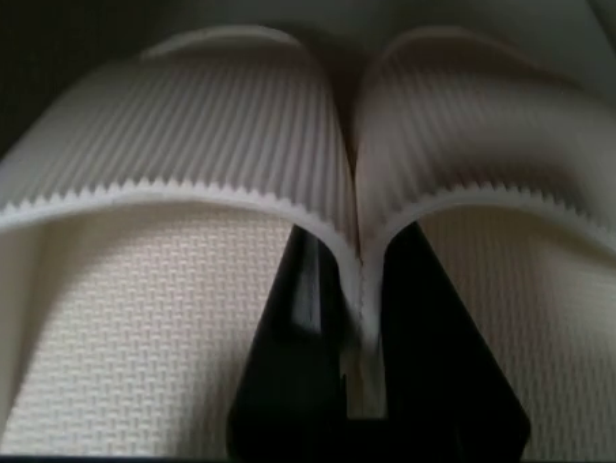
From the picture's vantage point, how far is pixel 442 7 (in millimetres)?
245

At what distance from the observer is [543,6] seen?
0.252 m

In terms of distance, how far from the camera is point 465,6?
24.9cm

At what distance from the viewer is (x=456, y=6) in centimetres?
24.8
